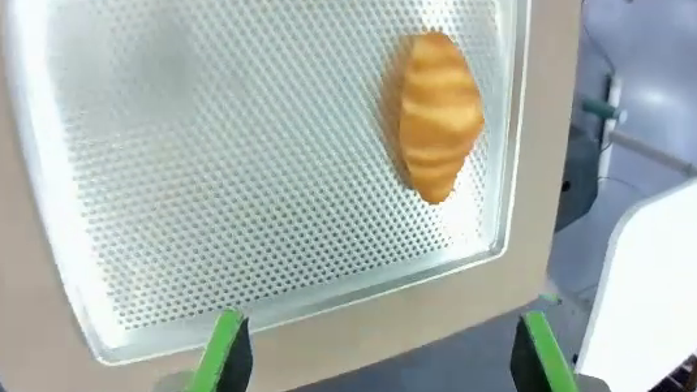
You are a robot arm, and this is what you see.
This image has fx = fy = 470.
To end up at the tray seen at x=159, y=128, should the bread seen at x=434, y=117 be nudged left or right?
Left
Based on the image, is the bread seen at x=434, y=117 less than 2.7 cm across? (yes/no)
No
